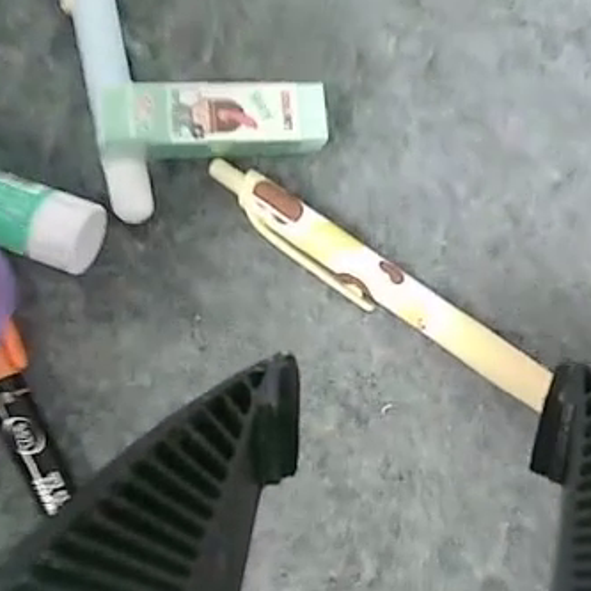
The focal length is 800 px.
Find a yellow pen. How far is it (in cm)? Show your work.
Location: (377, 291)
Edge pixels: (361, 308), (392, 262)
Size in pixels = √((392 − 361)² + (308 − 262)²) = 55 px
Real size ≈ 1.6 cm
Depth = focal length × real size / size in pixels = 800 × 1.6 / 55 = 23.3 cm
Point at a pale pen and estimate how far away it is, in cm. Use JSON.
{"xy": [94, 0], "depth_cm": 23.2}
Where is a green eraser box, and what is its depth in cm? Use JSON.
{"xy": [213, 119], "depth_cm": 21.5}
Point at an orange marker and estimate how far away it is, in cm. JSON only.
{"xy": [4, 377], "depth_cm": 21.2}
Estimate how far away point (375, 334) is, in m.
0.224
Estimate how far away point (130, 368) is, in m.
0.222
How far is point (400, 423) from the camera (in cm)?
22.0
